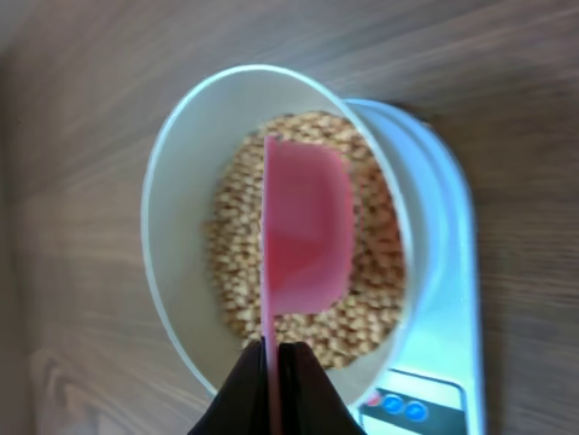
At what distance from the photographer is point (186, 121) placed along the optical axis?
210mm

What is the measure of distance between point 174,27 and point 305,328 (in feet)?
1.00

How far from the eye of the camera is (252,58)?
304mm

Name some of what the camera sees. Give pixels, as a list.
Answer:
- solid pink scoop (309,235)

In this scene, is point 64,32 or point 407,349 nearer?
point 407,349

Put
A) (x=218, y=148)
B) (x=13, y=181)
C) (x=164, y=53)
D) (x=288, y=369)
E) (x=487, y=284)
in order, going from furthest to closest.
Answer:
1. (x=13, y=181)
2. (x=164, y=53)
3. (x=218, y=148)
4. (x=487, y=284)
5. (x=288, y=369)

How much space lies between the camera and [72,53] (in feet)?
1.66

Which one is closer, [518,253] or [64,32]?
[518,253]

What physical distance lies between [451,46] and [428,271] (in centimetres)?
12.4

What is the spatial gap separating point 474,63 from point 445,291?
12.0cm

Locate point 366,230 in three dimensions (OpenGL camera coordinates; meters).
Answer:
(0.037, -0.006, -0.191)

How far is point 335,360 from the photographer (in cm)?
20.2

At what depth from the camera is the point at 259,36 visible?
29.7 centimetres

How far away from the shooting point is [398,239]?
0.18m

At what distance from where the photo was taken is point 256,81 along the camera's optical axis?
18.2 centimetres

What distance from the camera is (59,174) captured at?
1.879ft

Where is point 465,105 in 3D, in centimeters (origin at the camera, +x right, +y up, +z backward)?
(9.4, 6.0, -21.0)

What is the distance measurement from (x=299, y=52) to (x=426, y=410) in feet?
0.79
